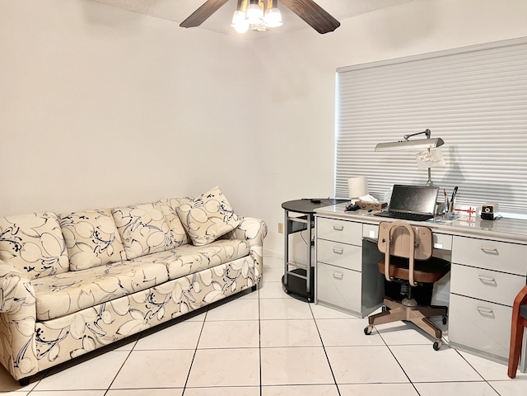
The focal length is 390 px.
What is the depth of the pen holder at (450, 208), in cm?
280.1
